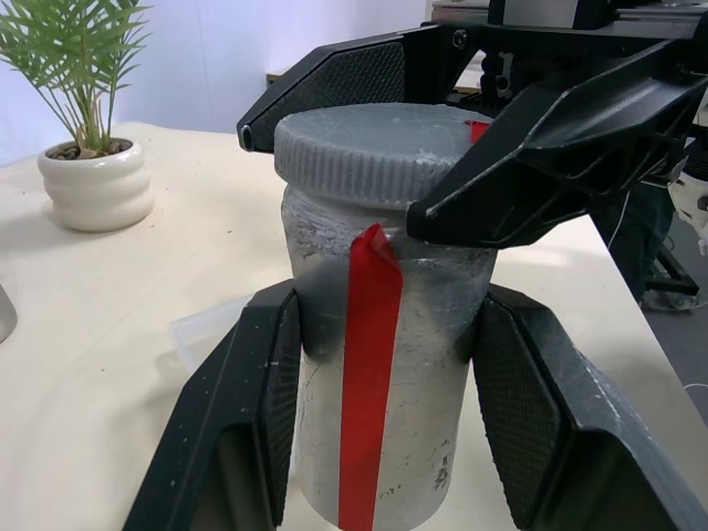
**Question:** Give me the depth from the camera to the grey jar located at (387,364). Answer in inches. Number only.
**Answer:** 3.3

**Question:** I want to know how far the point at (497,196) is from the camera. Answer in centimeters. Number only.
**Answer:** 6.6

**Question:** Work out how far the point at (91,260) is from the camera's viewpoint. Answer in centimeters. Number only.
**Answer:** 41.8

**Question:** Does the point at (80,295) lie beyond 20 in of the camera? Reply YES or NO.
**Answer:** NO

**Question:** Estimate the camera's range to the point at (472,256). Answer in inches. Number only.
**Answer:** 3.0

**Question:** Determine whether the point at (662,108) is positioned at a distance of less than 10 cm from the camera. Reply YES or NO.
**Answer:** YES

